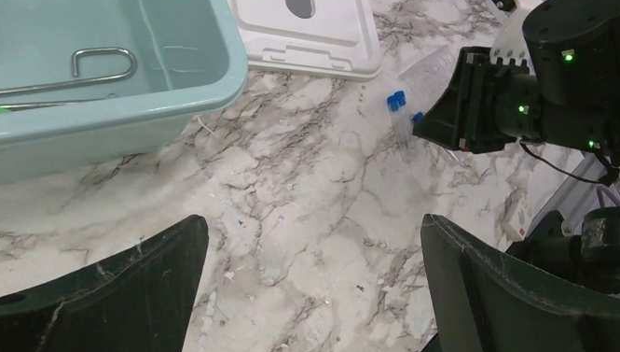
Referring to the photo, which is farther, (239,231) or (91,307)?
(239,231)

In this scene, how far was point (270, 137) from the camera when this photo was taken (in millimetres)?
403

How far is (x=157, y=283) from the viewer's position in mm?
107

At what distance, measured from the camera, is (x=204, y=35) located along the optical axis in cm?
25.9

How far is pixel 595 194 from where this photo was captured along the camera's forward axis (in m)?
0.65

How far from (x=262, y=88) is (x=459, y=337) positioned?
0.35m

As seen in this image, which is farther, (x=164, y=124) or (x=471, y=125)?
(x=471, y=125)

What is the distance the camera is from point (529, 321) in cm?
6.8

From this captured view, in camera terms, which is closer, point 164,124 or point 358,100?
point 164,124

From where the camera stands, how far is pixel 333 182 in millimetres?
421

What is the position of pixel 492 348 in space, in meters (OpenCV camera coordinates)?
(0.039, 0.037, 0.084)

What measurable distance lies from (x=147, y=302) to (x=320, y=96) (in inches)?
14.45

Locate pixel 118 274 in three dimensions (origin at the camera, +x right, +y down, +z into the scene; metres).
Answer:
(-0.042, 0.022, 0.092)

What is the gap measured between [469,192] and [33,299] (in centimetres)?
50.4

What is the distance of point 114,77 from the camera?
1.133 feet

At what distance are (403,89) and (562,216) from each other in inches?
12.74

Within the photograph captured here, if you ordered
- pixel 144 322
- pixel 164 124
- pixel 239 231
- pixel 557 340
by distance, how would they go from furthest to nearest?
pixel 239 231, pixel 164 124, pixel 144 322, pixel 557 340

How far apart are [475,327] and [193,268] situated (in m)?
0.09

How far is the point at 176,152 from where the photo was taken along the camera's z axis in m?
0.36

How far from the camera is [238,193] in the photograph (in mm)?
371

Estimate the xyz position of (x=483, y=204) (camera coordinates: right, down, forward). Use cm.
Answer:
(22.8, 3.8, 51.6)

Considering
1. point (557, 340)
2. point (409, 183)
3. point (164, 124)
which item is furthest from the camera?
point (409, 183)

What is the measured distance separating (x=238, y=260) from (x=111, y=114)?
0.19m
